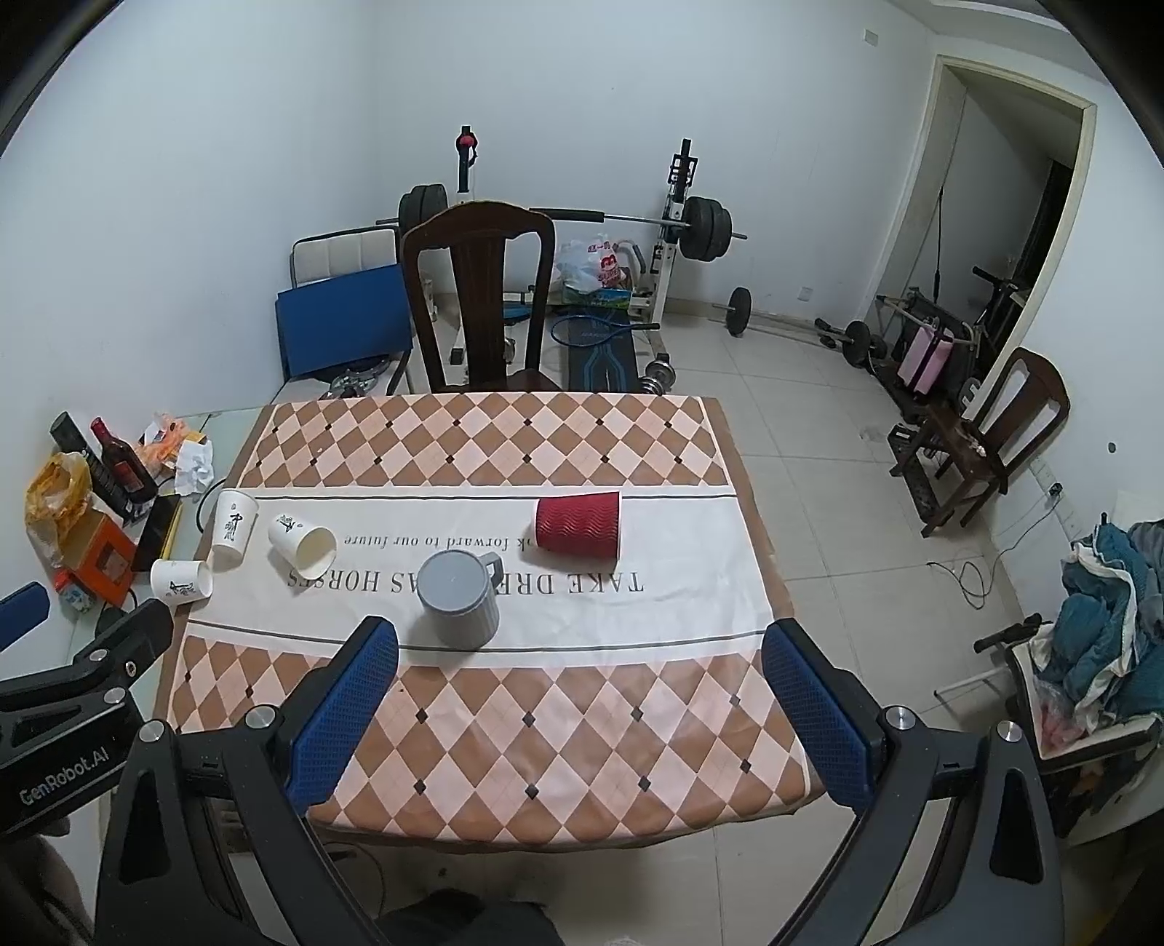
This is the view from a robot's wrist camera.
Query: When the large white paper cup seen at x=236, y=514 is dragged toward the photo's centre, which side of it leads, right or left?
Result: Right
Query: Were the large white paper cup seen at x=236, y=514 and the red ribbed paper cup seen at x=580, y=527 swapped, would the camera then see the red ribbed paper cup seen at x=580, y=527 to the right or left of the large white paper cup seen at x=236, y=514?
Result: Left
